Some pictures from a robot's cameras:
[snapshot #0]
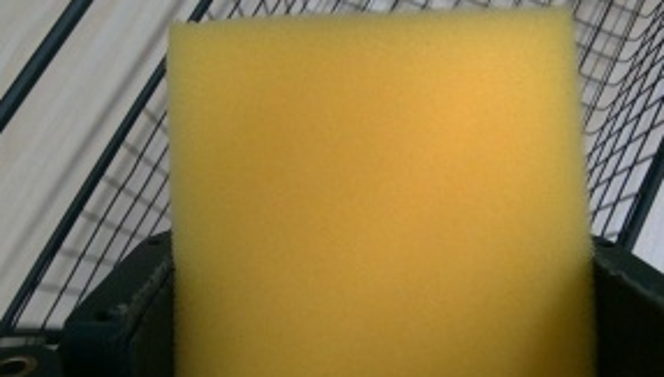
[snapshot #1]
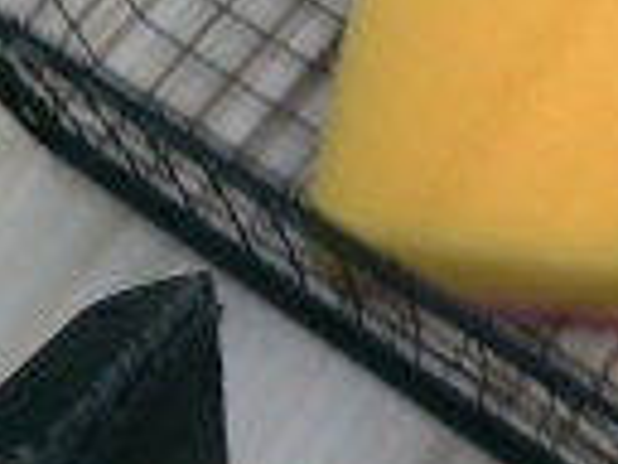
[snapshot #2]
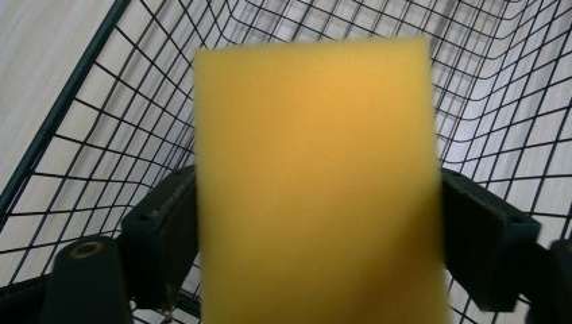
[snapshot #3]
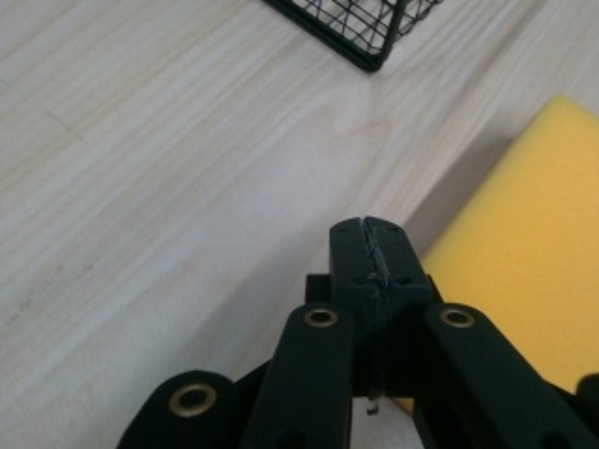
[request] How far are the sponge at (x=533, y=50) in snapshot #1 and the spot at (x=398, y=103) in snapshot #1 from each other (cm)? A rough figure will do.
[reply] approximately 3 cm
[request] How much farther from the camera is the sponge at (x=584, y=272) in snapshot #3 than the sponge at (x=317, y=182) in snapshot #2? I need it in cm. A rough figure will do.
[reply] 3 cm
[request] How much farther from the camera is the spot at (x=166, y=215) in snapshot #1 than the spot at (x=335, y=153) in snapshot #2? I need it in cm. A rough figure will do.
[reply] 15 cm
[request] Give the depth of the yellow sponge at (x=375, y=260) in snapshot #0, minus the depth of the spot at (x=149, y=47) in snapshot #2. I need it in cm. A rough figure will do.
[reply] -9 cm
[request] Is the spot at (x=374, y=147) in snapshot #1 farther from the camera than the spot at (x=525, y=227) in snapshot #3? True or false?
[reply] true
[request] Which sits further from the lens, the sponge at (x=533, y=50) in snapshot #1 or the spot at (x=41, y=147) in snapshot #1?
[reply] the spot at (x=41, y=147) in snapshot #1
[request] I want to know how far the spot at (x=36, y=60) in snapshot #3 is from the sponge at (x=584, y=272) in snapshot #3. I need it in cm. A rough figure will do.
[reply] approximately 21 cm
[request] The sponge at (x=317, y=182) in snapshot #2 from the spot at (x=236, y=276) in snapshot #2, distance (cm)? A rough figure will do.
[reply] approximately 3 cm
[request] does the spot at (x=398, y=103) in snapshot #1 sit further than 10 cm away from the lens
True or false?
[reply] true
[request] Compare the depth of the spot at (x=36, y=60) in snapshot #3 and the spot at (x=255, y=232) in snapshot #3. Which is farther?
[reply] the spot at (x=36, y=60) in snapshot #3
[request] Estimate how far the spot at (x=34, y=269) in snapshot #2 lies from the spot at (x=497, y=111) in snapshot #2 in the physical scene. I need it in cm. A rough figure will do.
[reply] approximately 26 cm
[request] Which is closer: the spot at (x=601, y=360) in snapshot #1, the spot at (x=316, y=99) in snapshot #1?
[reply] the spot at (x=601, y=360) in snapshot #1
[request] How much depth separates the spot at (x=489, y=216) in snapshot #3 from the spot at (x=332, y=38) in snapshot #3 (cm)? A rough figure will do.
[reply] approximately 5 cm
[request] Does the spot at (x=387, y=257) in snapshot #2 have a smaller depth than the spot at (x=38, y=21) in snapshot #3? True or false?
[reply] true
